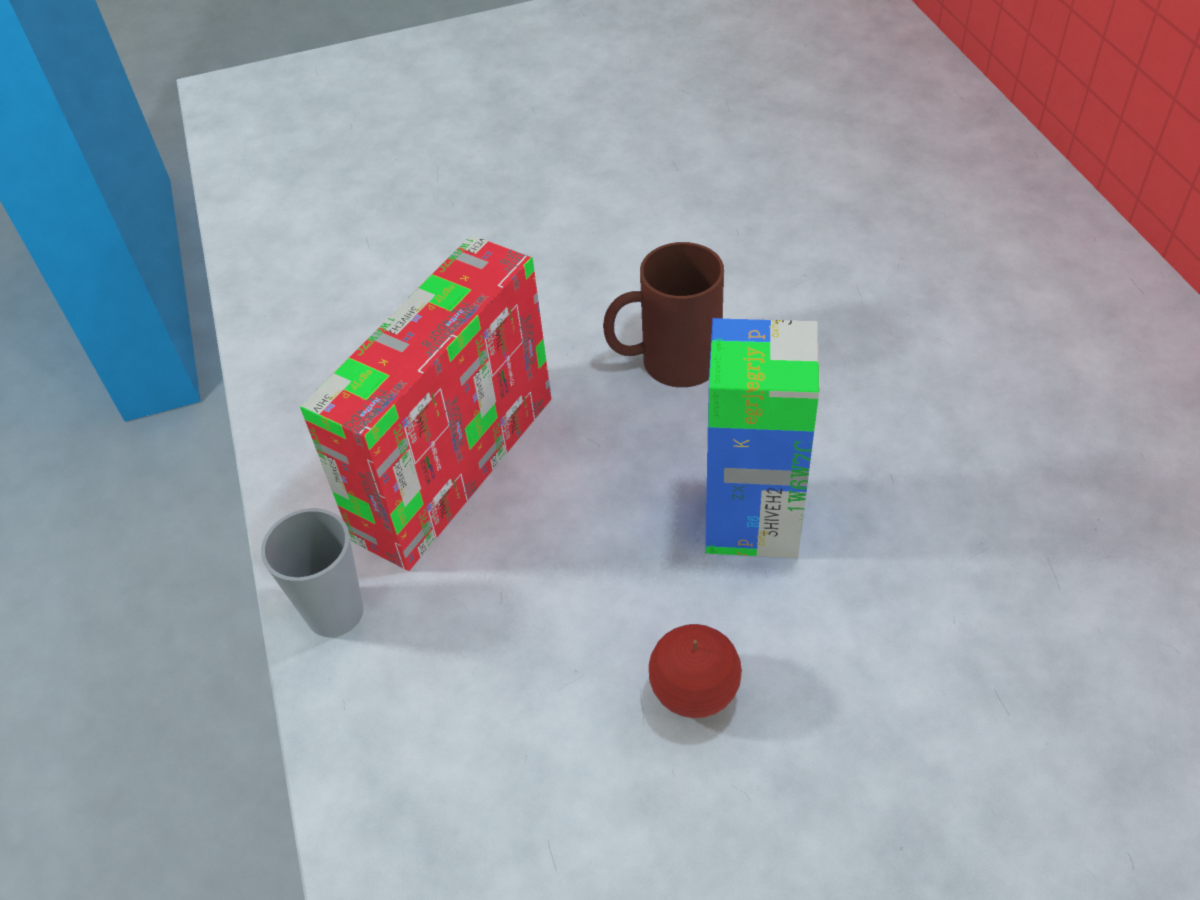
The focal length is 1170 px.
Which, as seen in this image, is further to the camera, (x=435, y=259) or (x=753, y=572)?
(x=435, y=259)

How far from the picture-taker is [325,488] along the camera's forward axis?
102.5 centimetres

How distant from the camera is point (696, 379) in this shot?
107.1 centimetres

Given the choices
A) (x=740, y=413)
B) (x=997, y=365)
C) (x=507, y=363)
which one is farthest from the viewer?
(x=997, y=365)

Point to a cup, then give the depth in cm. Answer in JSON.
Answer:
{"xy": [309, 554], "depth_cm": 91.8}

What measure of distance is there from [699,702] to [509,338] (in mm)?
335

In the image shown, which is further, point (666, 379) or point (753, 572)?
point (666, 379)

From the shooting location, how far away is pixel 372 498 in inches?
35.39

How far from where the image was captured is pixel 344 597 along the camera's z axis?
89.2cm

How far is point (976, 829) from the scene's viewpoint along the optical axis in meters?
0.800

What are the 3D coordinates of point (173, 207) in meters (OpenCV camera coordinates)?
(-0.903, -0.513, 2.479)

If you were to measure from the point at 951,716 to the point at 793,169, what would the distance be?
2.139ft

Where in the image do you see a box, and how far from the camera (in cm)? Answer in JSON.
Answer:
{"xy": [433, 400], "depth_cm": 89.4}

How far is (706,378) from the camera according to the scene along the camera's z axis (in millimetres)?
1076

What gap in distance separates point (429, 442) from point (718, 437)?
0.229m

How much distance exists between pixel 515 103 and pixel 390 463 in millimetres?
660

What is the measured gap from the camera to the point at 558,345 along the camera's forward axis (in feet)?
3.676

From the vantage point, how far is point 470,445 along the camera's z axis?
973mm

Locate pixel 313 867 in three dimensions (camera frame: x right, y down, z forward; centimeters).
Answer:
(-19.8, 28.9, 81.0)
